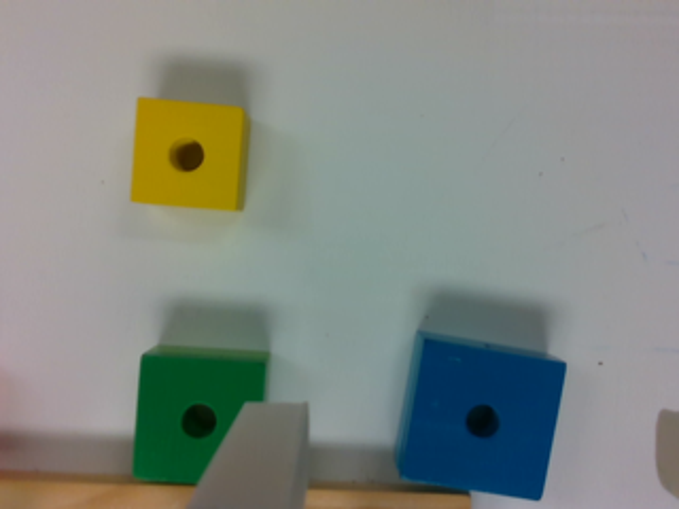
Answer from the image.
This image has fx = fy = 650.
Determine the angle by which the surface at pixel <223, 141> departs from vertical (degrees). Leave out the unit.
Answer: 89
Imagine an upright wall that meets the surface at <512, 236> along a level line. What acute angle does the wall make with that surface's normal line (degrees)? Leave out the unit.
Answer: 0
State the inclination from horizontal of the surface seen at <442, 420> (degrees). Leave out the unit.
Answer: 1
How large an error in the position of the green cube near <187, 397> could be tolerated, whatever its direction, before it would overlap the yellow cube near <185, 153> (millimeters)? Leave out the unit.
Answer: 70
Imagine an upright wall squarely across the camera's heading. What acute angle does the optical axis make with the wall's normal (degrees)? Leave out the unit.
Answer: 88
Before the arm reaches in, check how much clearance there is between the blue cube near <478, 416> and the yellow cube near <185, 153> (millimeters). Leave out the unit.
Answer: 106
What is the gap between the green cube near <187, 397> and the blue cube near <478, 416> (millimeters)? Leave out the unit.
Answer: 69
